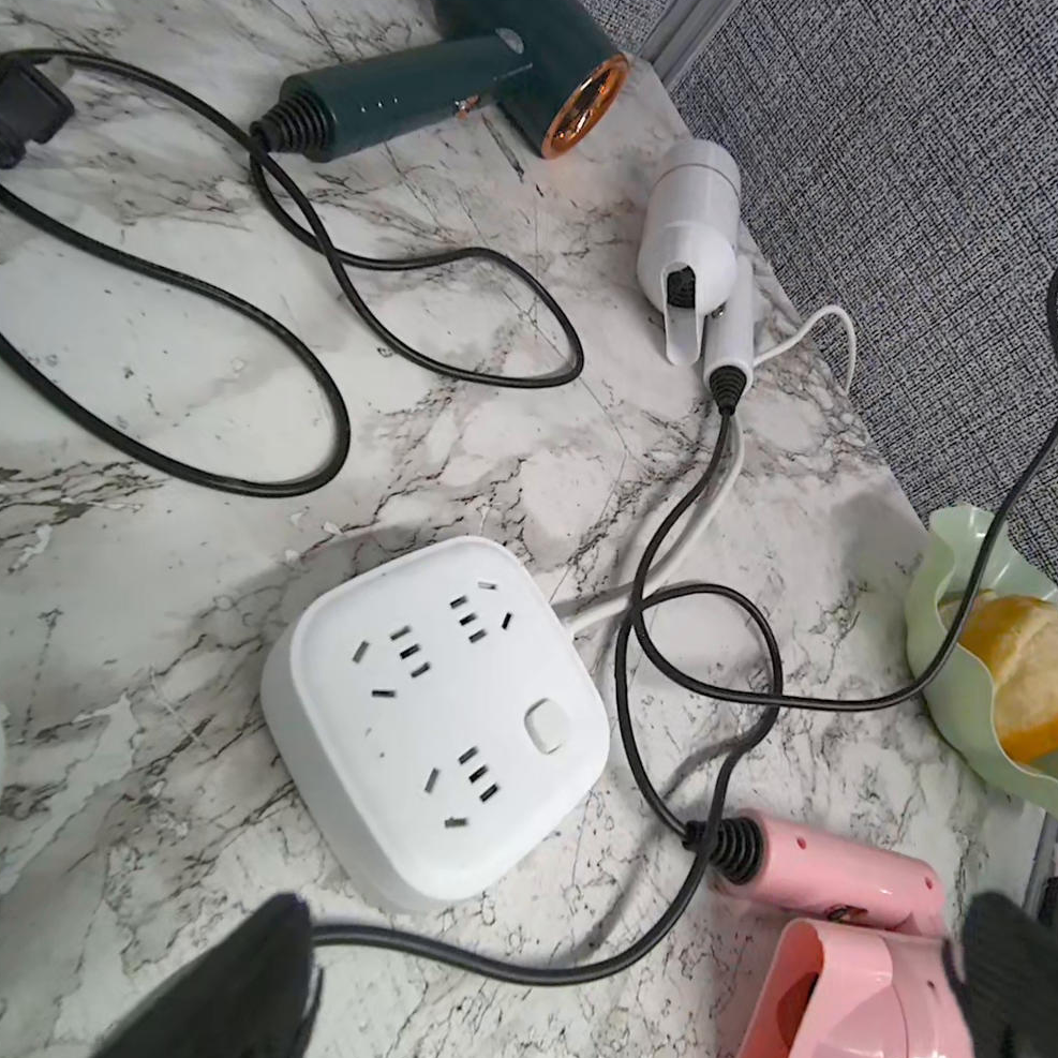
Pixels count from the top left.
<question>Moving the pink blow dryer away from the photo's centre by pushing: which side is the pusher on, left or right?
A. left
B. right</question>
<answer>A</answer>
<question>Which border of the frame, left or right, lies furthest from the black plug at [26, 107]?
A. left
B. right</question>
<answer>B</answer>
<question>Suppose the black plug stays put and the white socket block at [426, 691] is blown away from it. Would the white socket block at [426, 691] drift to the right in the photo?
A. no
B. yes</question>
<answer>B</answer>
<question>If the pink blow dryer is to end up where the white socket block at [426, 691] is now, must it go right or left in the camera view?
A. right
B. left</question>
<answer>B</answer>
